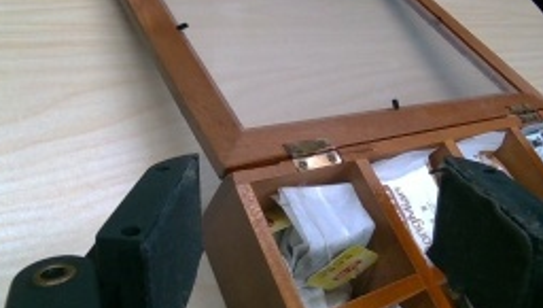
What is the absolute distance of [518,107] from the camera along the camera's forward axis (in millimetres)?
297

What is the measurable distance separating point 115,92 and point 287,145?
102mm

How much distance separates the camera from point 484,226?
0.080m

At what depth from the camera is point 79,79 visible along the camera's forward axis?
24.0cm

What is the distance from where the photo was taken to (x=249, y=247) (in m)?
0.175

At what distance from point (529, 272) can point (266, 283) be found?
111mm

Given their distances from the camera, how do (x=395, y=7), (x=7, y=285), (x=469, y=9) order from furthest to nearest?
(x=469, y=9) → (x=395, y=7) → (x=7, y=285)

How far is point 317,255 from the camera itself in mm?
180

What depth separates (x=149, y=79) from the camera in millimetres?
257

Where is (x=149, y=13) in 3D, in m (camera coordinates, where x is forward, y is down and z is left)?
(0.244, -0.073, 0.064)

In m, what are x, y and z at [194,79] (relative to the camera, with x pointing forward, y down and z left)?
(0.216, -0.034, 0.036)

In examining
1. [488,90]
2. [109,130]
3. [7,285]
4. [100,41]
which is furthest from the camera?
[488,90]

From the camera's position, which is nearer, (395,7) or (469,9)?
(395,7)

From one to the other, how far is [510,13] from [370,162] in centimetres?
39.2

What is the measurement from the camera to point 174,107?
25.3 cm

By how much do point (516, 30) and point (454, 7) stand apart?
0.082 metres

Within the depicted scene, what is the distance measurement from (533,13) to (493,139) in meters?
0.351

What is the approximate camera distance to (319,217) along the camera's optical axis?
0.189 meters

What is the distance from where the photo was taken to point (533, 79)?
44.0cm

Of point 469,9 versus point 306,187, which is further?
point 469,9

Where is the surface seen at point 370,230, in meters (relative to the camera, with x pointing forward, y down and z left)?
(0.198, 0.033, -0.043)

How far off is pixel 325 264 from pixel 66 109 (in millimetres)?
145
